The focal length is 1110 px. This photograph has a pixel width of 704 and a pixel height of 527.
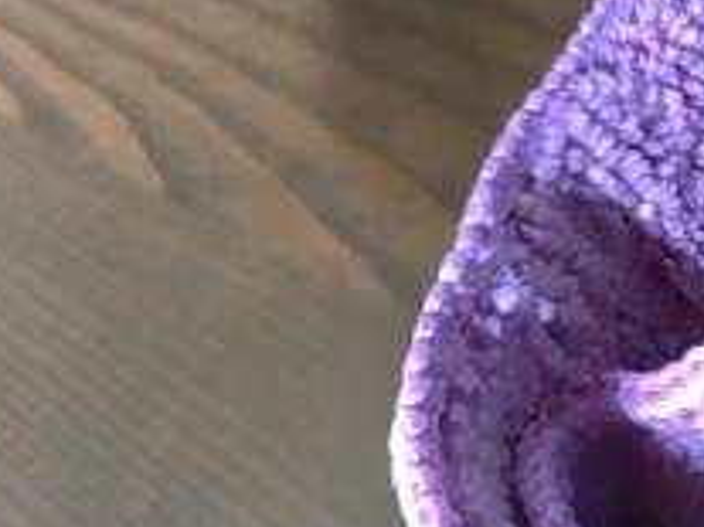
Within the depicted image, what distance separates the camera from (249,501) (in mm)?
213

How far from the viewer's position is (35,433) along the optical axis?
0.838 ft

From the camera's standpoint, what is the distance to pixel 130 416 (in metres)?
0.239

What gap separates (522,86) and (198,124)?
0.083 metres

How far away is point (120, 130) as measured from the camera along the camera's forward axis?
0.272 metres

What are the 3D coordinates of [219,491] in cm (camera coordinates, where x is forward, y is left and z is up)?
(21.8, 2.4, -4.3)

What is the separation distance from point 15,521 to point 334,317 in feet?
0.289

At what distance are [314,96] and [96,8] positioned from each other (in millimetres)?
85

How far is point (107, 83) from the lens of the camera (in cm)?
28.2

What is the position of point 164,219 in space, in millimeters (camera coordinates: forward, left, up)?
(253, 40, 10)

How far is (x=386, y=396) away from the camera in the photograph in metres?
0.202

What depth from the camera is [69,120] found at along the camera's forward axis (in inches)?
11.22

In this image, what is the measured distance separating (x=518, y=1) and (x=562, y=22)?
0.040 ft

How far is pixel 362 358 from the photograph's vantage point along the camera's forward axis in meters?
0.208

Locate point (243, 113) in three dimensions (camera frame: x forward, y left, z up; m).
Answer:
(0.249, 0.023, 0.033)

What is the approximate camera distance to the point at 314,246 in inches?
8.81
